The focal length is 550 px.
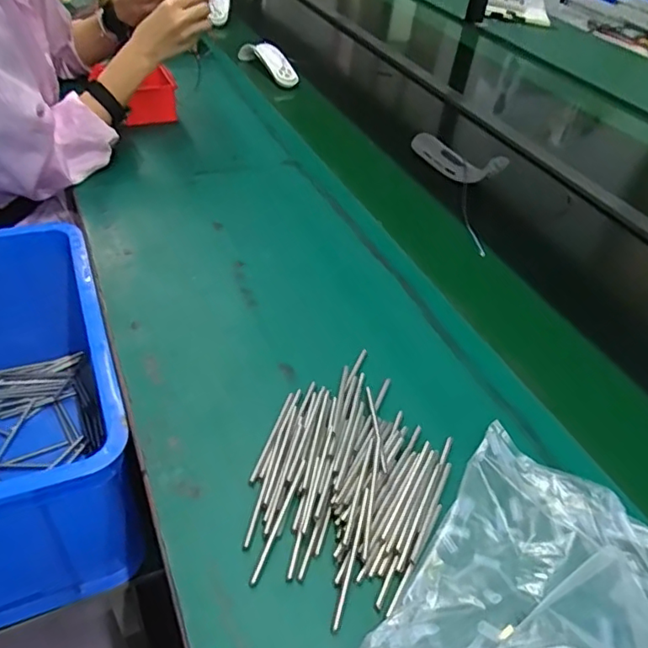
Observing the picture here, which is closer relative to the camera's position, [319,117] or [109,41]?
[109,41]

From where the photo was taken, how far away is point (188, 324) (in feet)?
2.022

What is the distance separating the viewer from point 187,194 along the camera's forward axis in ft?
2.661

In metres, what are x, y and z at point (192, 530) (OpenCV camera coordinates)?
(-0.104, 0.164, 0.439)

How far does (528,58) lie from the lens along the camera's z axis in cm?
202.8

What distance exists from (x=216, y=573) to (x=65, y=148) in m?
0.623

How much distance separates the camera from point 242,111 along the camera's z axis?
1.012 meters

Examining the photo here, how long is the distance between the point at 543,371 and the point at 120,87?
0.755 metres

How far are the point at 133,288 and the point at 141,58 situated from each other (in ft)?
1.312

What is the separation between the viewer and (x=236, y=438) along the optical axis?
20.02 inches

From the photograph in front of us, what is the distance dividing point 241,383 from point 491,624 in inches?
11.97

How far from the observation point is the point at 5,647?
0.922 m

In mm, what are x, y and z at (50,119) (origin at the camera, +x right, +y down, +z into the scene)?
(-366, -273, 740)

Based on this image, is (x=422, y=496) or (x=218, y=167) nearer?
(x=422, y=496)

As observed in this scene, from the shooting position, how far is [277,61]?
1195 millimetres

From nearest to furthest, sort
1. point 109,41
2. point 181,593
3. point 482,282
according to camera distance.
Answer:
1. point 181,593
2. point 482,282
3. point 109,41

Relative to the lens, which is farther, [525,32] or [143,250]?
[525,32]

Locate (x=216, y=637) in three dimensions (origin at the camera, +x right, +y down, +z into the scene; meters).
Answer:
(-0.075, 0.220, 0.388)

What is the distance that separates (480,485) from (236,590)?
22.2cm

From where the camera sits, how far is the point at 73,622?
0.966m

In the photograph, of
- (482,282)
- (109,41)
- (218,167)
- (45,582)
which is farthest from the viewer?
(109,41)

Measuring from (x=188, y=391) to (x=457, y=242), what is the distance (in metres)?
0.459

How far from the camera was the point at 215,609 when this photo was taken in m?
0.400
